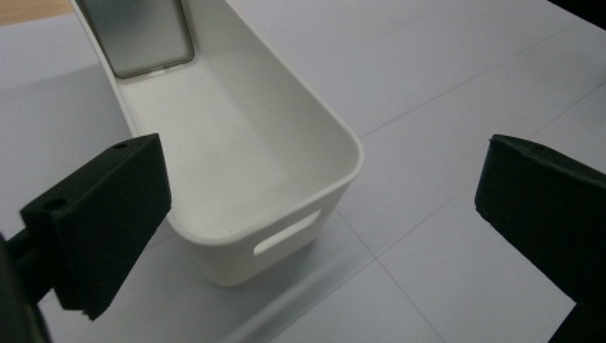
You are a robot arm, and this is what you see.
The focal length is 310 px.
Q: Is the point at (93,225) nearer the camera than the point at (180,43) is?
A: yep
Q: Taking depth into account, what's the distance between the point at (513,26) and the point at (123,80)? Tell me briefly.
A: Straight line: 517mm.
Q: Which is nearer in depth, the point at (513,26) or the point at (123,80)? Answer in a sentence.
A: The point at (123,80) is closest.
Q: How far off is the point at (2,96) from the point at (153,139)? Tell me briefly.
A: Straight line: 287mm.
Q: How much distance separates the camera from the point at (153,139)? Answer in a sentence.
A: The point at (153,139) sits about 82mm away.
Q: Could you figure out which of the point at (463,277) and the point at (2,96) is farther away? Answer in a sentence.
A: It's the point at (2,96).
